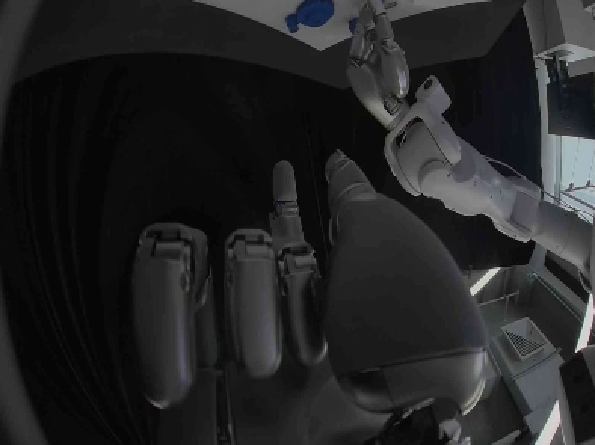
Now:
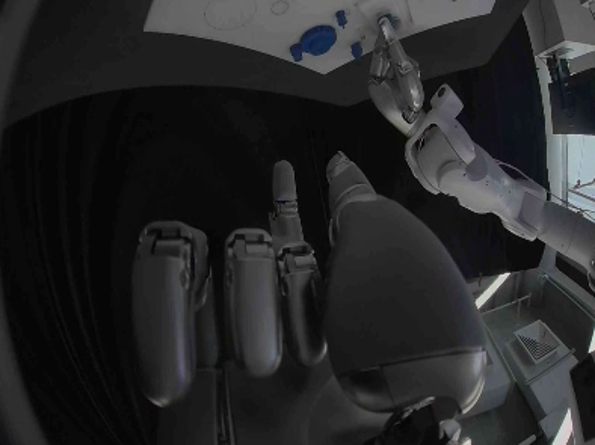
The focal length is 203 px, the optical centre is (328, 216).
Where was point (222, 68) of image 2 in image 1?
[216, 36]
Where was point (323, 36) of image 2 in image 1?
[320, 8]
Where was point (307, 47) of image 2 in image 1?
[303, 18]
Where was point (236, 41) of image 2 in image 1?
[231, 7]
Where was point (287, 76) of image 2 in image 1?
[282, 50]
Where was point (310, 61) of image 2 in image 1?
[306, 34]
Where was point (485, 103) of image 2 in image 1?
[482, 97]
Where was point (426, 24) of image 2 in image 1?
[427, 5]
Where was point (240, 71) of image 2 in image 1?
[234, 41]
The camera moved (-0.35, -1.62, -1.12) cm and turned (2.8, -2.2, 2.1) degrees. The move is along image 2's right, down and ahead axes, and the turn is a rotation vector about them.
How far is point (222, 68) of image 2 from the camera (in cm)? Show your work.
In image 1: (216, 36)
Lens distortion: too large to triangulate
Depth ≈ 28.5 cm
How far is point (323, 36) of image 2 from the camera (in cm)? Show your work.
In image 1: (320, 8)
Lens distortion: too large to triangulate
Depth ≈ 27.0 cm
